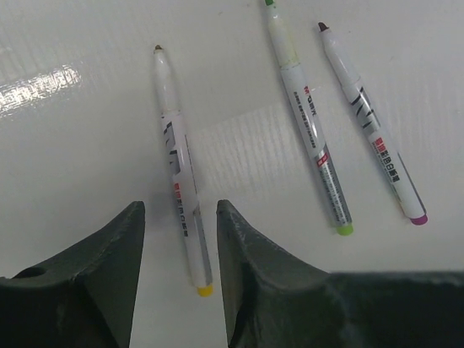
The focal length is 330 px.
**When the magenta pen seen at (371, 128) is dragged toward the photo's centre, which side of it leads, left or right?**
left

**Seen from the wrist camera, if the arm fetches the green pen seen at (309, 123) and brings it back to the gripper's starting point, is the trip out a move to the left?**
no

